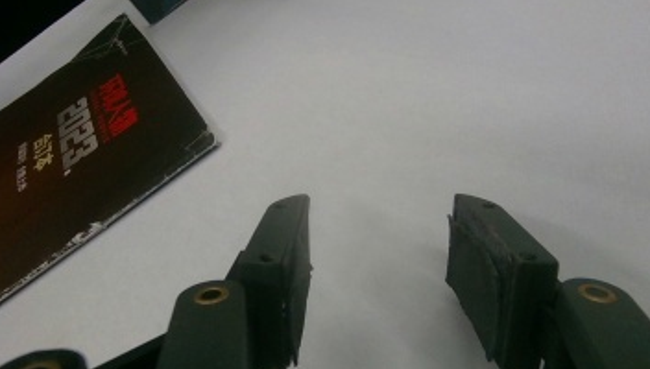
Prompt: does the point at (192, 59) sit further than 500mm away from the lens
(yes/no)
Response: No

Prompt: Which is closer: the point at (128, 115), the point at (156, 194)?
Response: The point at (156, 194)

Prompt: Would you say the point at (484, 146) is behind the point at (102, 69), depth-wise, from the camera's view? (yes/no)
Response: No

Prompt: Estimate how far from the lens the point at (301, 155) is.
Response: 172mm

